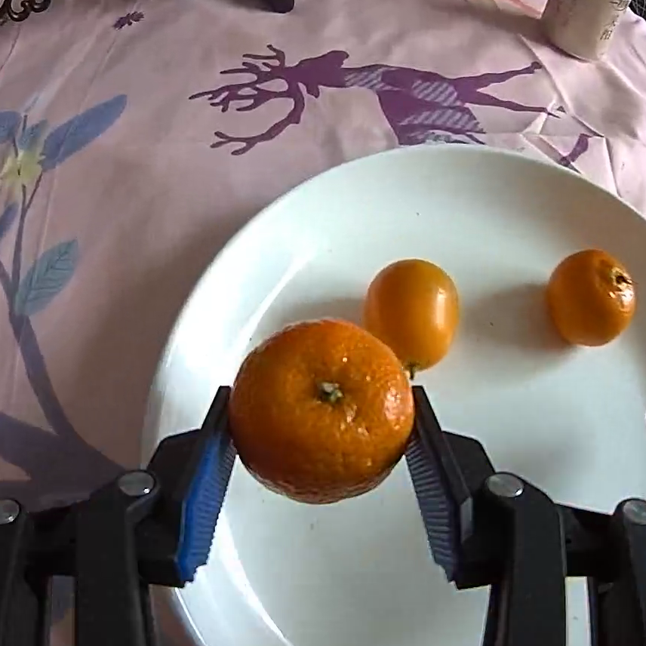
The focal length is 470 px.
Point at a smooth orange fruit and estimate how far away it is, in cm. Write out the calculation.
Location: (320, 400)
Edges: (237, 373), (403, 447)
Size in pixels = sqrt((403 - 237)^2 + (447 - 373)^2) = 182 px
True size ≈ 4.0 cm
Distance from the camera = focal length * true size / size in pixels = 470 * 4.0 / 182 = 10.3 cm
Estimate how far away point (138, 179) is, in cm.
21.9
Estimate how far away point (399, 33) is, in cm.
30.5
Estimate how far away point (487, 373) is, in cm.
17.6
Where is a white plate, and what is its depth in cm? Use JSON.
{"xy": [328, 615], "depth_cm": 12.8}
